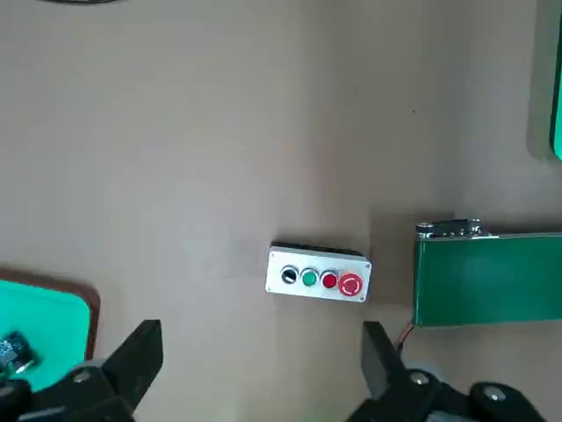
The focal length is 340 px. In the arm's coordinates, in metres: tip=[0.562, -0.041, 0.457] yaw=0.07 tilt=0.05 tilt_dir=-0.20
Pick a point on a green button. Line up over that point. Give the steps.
Green button: pixel (309, 279)
Going straight down, the gripper lands at: (270, 208)
Gap right in the picture ≈ 0.064 m
Gap up in the picture ≈ -0.107 m
Picture right, in the arm's axes = (cos(yaw), sin(yaw)) = (cos(0.07), sin(0.07)) = (0.998, 0.070)
Picture up, in the arm's axes = (-sin(yaw), cos(yaw)) = (-0.070, 0.998)
Move = gap right × picture right + gap up × picture up = 0.064 × (0.998, 0.070) + (-0.107) × (-0.070, 0.998) = (0.071, -0.102) m
Target = tip + move = (0.562, -0.041) + (0.071, -0.102) = (0.633, -0.143) m
Distance to move = √(0.071² + (-0.102)²) = 0.124 m
Lined up to begin with (within 0.02 m)? 0.124 ≥ 0.02, so no
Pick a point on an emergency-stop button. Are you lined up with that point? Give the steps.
Emergency-stop button: pixel (349, 285)
Going straight down, the gripper lands at: (270, 208)
Gap right in the picture ≈ 0.128 m
Gap up in the picture ≈ -0.115 m
Picture right, in the arm's axes = (cos(yaw), sin(yaw)) = (cos(0.07), sin(0.07)) = (0.998, 0.070)
Picture up, in the arm's axes = (-sin(yaw), cos(yaw)) = (-0.070, 0.998)
Move = gap right × picture right + gap up × picture up = 0.128 × (0.998, 0.070) + (-0.115) × (-0.070, 0.998) = (0.136, -0.106) m
Target = tip + move = (0.562, -0.041) + (0.136, -0.106) = (0.698, -0.147) m
Distance to move = √(0.136² + (-0.106)²) = 0.172 m
Lined up (within 0.02 m)? 0.172 ≥ 0.02, so no
